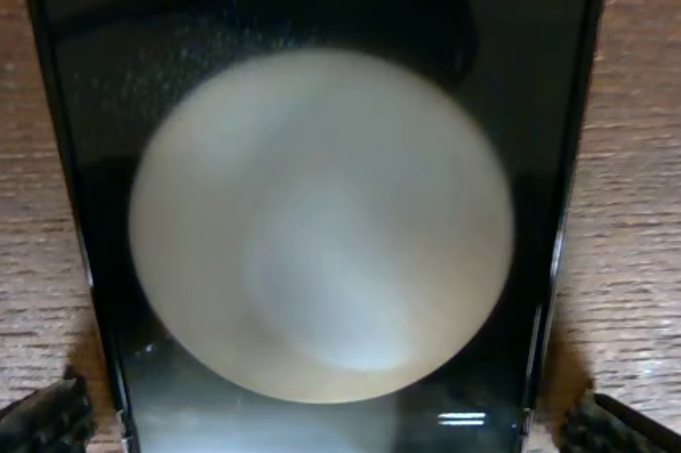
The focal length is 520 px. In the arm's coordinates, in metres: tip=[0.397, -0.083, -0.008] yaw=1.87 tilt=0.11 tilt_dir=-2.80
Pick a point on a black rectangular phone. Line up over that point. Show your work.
Black rectangular phone: pixel (152, 15)
Where the gripper would land: (333, 416)
Error right in the image: about -0.025 m
Error up in the image: about 0.067 m
Image right, in the arm's axes = (cos(yaw), sin(yaw)) = (cos(1.87), sin(1.87)) = (-0.295, 0.956)
Image up, in the arm's axes = (-sin(yaw), cos(yaw)) = (-0.956, -0.295)
Move = error right * image right + error up * image up = -0.025 * (-0.295, 0.956) + 0.067 * (-0.956, -0.295) = (-0.057, -0.044) m
Target = tip + move = (0.397, -0.083) + (-0.057, -0.044) = (0.340, -0.127) m
Length of the move = sqrt((-0.057)^2 + (-0.044)^2) = 0.072 m
Already lined up (within 0.02 m)? 0.072 >= 0.02, so no
